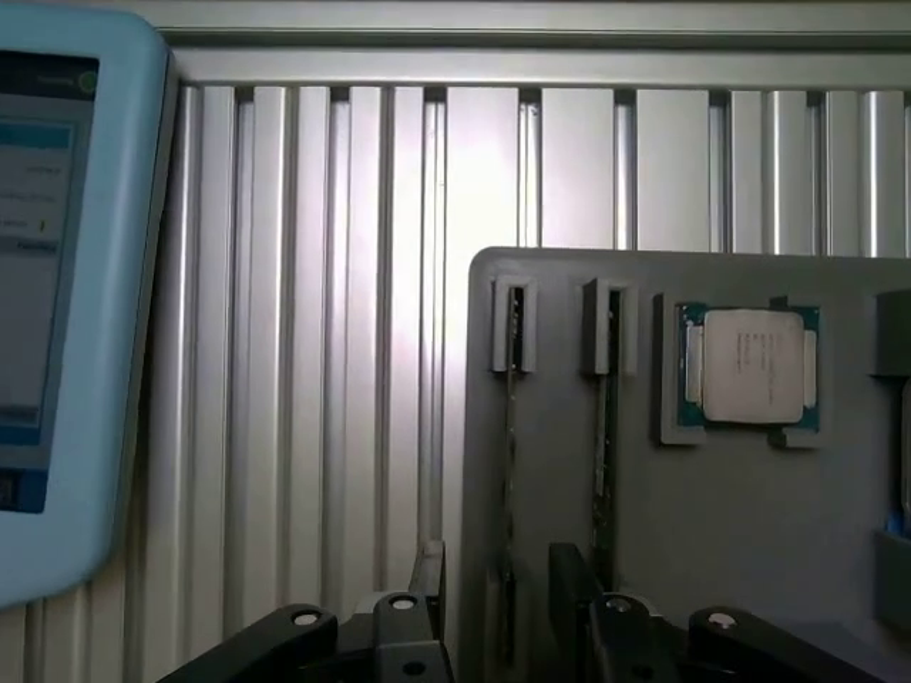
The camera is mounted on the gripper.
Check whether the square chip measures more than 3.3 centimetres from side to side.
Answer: Yes.
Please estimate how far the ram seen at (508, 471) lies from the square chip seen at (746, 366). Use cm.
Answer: About 9.7 centimetres, straight-line.
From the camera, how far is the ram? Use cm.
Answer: Depth: 21.5 centimetres.
